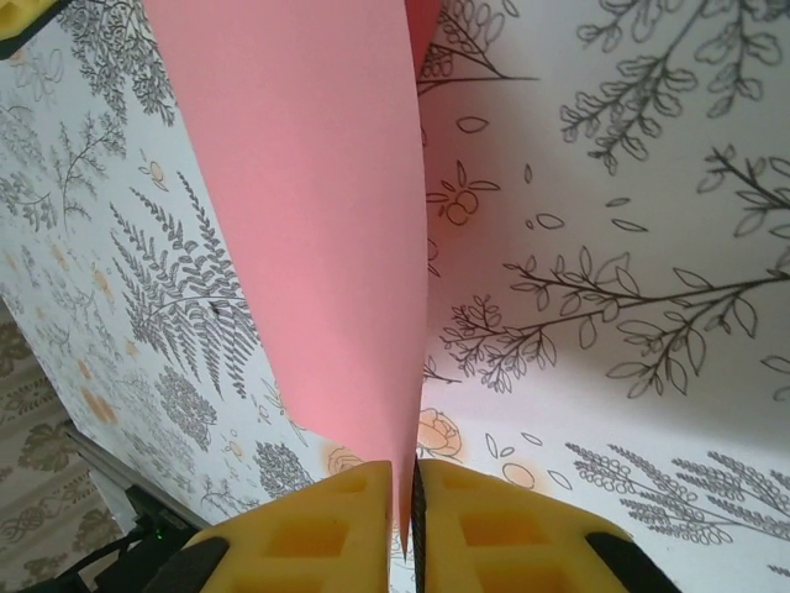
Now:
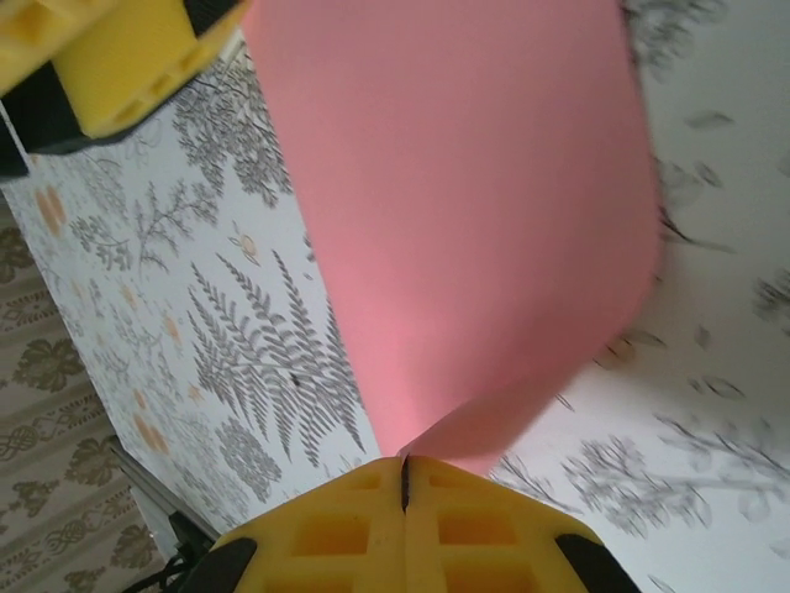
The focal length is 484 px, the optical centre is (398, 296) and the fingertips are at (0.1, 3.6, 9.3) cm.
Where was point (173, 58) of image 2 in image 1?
out of view
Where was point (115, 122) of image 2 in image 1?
out of view
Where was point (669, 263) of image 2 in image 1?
[493, 103]
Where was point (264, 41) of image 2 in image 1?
out of view
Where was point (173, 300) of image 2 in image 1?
[99, 250]
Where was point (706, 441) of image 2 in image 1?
[543, 279]
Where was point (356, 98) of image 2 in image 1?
out of view
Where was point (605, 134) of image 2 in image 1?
out of view
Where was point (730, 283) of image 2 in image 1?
[542, 113]
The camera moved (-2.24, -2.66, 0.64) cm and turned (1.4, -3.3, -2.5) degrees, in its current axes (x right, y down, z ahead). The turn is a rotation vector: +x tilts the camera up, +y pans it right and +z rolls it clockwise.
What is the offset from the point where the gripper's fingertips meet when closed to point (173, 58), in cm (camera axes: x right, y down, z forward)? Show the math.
In image 1: out of view, so can't triangulate
Depth by eye ≈ 12.1 cm
Right of the camera = (x − centre x) × depth / focal length = (173 − 398) × 12.1 / 484 = -5.6 cm
Down from the camera = (y − centre y) × depth / focal length = (58 − 296) × 12.1 / 484 = -5.9 cm
Offset = (right, down, depth) − fingertips = (-5.6, -5.9, 12.1) − (0.1, 3.6, 9.3) = (-5.7, -9.5, 2.8) cm
Would closing now pinch that exact spot? no
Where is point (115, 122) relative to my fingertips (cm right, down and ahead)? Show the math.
In image 1: out of view, so can't triangulate
Depth by eye ≈ 13.1 cm
Right of the camera ≈ -7.8 cm
Down from the camera ≈ -4.8 cm
Offset = (right, down, depth) − fingertips = (-7.8, -4.8, 13.1) − (0.1, 3.6, 9.3) = (-7.9, -8.4, 3.8) cm
Would closing now pinch that exact spot? no
